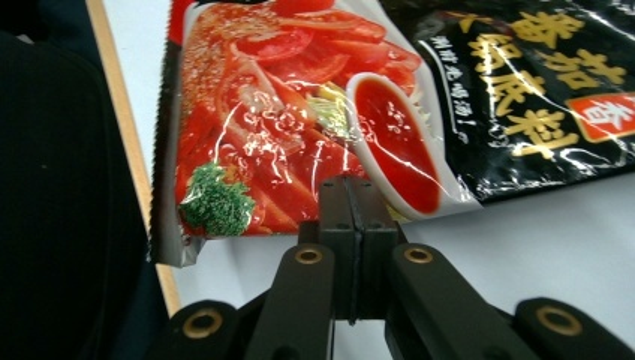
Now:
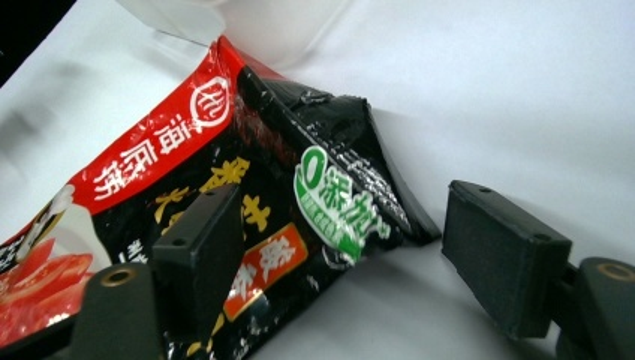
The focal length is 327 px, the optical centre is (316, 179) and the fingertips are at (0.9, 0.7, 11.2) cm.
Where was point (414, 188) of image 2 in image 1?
out of view
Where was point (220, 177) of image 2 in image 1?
[537, 24]
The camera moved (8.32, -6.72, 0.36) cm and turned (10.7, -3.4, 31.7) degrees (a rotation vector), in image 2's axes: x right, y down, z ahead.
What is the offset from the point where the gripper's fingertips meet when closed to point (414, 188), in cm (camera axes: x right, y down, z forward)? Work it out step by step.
In image 1: out of view, so can't triangulate
Depth ≈ 12.1 cm
Right of the camera = (x - centre x) × depth / focal length = (414 - 316) × 12.1 / 327 = 3.6 cm
Down from the camera = (y - centre y) × depth / focal length = (188 - 179) × 12.1 / 327 = 0.3 cm
Offset = (right, down, depth) - fingertips = (3.6, 0.3, 12.1) - (0.9, 0.7, 11.2) = (2.7, -0.4, 0.9) cm
Is that point where the fingertips would close? maybe
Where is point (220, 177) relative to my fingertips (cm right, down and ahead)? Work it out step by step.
In image 1: (537, 24)
Lens distortion: small
Corrected for the turn = (537, 24) rotated by (-10.7, 3.4, -31.7) degrees = (449, -2)
Shift in x = 449 - 220 = 229 px
Pixels from centre = 449 - 316 = 133 px
Depth = (focal length × move right - pixels from centre × move ahead) / shift = (327 × 8.32 - 133 × 0.36) / 229 = (2720.64 - 47.88) / 229 = 2672.76 / 229 = 11.7 cm
Right of the camera = (x - centre x) × depth / focal length = (220 - 316) × 11.7 / 327 = -3.4 cm
Down from the camera = (y - centre y) × depth / focal length = (177 - 179) × 11.7 / 327 = -0.1 cm
Offset = (right, down, depth) - fingertips = (-3.4, -0.1, 11.7) - (0.9, 0.7, 11.2) = (-4.3, -0.8, 0.5) cm
Is that point where the fingertips would close? maybe
